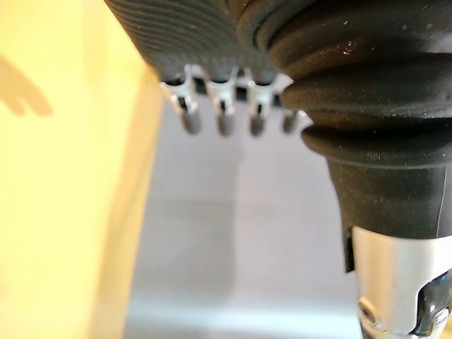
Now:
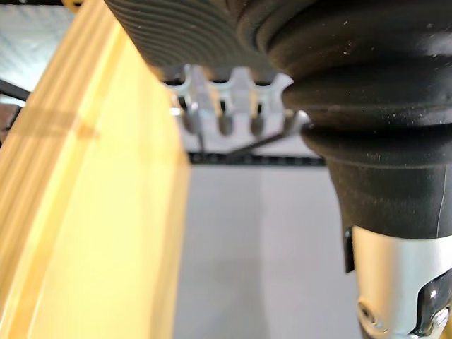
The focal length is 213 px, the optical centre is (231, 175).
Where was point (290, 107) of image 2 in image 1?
on the gripper
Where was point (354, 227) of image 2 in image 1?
on the gripper
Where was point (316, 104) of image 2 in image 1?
on the gripper
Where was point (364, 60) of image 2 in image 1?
on the gripper
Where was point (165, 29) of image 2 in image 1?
on the gripper
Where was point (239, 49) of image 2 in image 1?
on the gripper
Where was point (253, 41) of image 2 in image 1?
on the gripper
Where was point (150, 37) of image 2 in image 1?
on the gripper
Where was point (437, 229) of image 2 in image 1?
on the gripper
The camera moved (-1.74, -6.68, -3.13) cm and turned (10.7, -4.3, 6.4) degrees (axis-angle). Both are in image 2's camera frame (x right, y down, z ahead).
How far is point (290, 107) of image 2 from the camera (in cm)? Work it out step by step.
In image 1: it moves with the camera, so can't triangulate
Depth ≈ 7.2 cm
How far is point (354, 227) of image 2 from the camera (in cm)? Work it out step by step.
In image 1: it moves with the camera, so can't triangulate
Depth ≈ 6.6 cm
